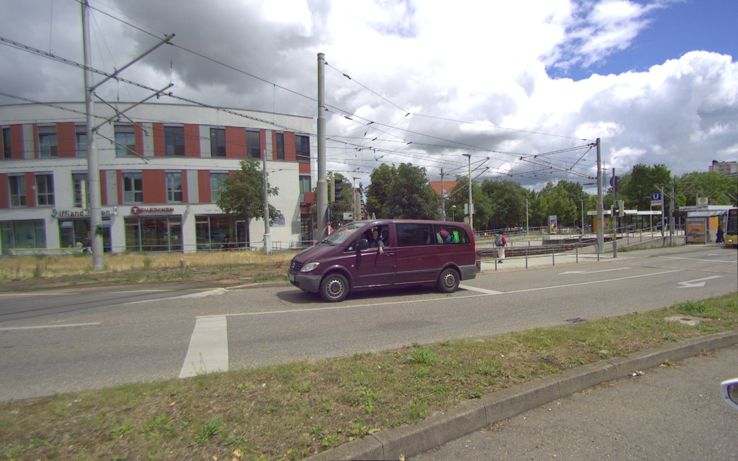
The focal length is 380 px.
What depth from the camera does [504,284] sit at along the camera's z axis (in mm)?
11222

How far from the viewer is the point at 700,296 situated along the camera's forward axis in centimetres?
823

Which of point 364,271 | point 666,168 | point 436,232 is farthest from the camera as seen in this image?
point 666,168

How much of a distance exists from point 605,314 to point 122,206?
36.9 meters

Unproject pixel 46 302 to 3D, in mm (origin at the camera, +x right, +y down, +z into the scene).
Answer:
(-7010, 1445, 8164)

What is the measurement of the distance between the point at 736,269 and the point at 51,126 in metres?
46.3

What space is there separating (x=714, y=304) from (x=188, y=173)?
36110 mm

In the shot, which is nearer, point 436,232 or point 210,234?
point 436,232

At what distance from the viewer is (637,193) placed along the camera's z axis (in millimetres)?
77296

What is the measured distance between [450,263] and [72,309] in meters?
8.40

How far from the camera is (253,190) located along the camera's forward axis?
3096 cm

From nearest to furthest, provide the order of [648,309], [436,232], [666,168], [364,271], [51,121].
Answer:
[648,309] < [364,271] < [436,232] < [51,121] < [666,168]

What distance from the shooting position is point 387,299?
8.78m

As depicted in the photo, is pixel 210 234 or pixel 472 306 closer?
pixel 472 306

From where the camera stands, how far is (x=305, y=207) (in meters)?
39.3

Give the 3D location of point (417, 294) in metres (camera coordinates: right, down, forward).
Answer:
(1.14, 1.46, 9.46)

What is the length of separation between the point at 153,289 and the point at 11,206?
34.2 meters

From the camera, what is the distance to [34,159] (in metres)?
32.3

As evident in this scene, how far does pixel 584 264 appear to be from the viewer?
16.8 meters

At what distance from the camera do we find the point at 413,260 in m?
9.39

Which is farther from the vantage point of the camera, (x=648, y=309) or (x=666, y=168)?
(x=666, y=168)

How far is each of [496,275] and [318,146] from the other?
7.40 metres

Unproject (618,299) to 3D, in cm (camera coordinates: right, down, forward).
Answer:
(578, 148, 888)
